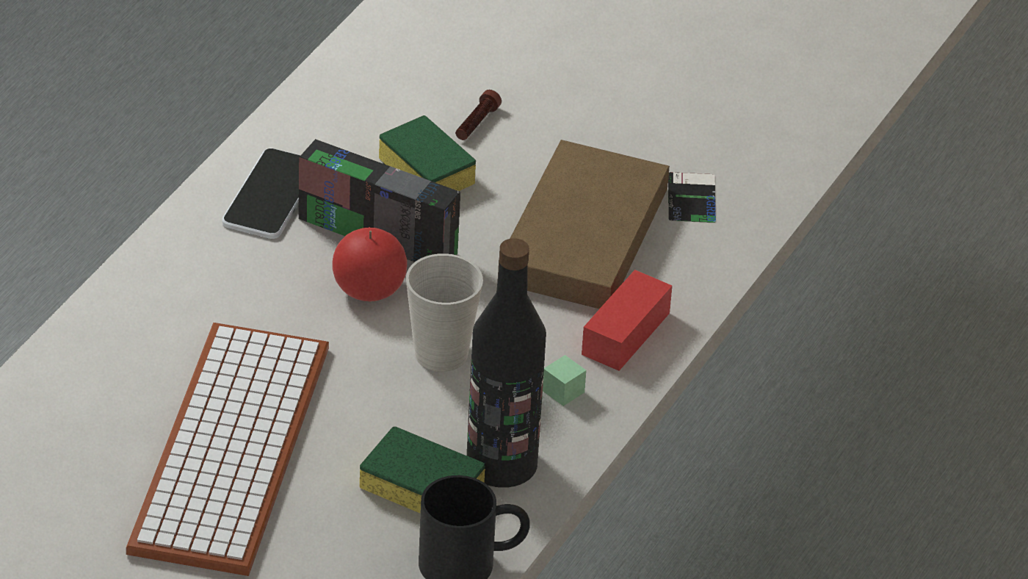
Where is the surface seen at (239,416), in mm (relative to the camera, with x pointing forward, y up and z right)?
(4278, -135, -292)

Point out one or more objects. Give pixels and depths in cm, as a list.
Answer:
- block (626, 319): 438.1 cm
- keyboard (228, 450): 423.5 cm

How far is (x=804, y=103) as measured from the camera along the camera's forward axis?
474.5cm

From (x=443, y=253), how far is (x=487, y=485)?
1.123 ft

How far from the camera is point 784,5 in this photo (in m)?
4.888

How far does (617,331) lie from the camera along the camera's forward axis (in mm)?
4366

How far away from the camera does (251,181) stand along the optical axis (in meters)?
4.581

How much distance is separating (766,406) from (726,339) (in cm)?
14.0

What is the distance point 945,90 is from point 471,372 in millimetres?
1907

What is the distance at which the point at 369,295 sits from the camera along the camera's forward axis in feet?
14.477

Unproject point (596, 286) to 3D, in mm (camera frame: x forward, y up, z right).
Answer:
(4434, 3, 91)

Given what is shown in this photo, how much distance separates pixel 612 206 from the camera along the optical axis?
14.869 ft

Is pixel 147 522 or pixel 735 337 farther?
pixel 735 337

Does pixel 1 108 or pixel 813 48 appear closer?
pixel 813 48

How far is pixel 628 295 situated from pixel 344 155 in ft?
1.186

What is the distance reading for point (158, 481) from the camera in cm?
419.8

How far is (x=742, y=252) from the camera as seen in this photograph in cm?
453.8
